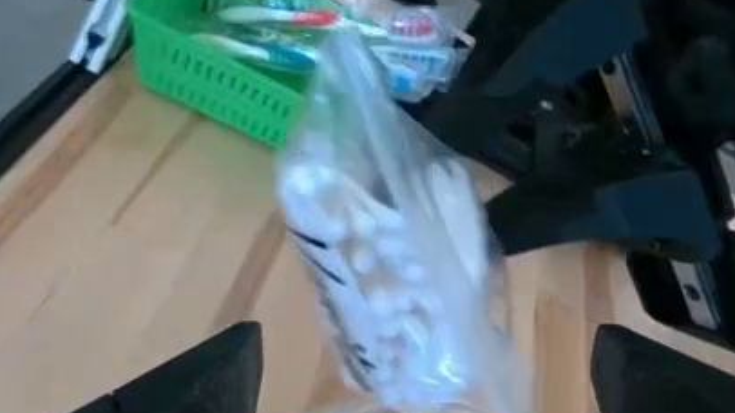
(1) Can you tell how far the spot at pixel (24,178) is from the camera in centimeters?
Solution: 30.2 cm
(2) How far is the spot at pixel (60,174) from me, looking through this camera in centimeters?
Solution: 31.2 cm
(3) Depth estimate for the spot at pixel (205,71), please. (in centimeters)
Solution: 35.0 cm
